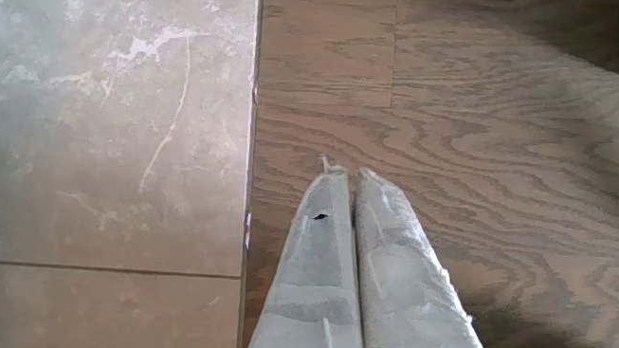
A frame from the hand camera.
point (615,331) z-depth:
591 millimetres.
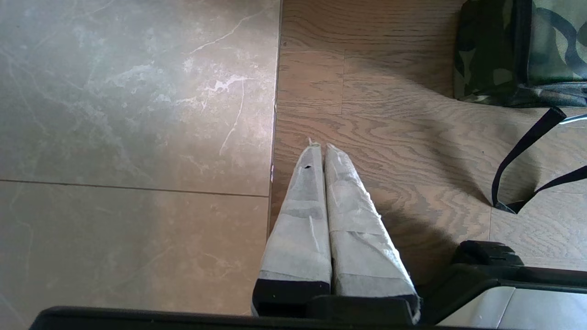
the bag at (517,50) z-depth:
424 millimetres.
